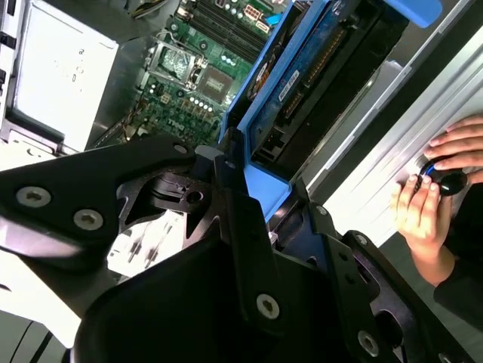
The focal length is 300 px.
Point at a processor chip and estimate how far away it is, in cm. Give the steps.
Pixel: (215, 83)
Endpoints: (202, 78), (228, 91)
Size in pixels = sqrt((228 - 202)^2 + (91 - 78)^2) = 29 px
Actual size ≈ 4.1 cm
Distance from the camera = focal length * actual size / size in pixels = 300 * 4.1 / 29 = 42.4 cm
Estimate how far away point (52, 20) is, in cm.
26.1
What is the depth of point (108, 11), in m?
0.333
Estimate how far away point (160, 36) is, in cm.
38.2
